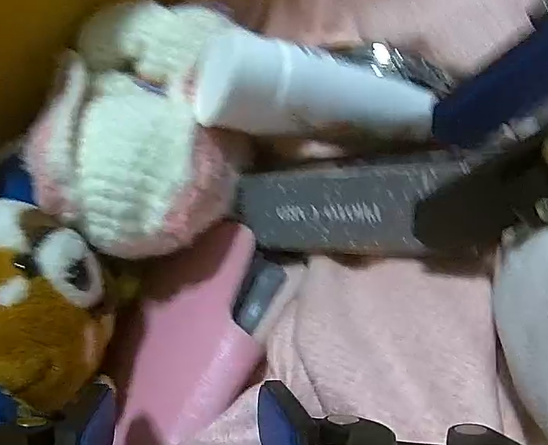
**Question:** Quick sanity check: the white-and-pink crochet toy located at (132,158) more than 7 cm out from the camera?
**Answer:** yes

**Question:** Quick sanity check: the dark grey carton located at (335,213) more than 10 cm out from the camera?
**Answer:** yes

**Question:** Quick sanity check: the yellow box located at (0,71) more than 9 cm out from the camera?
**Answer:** yes

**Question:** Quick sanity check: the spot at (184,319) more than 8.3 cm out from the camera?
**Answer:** yes

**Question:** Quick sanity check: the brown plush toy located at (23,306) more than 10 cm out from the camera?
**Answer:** yes

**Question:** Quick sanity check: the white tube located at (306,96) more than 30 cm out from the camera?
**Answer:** no

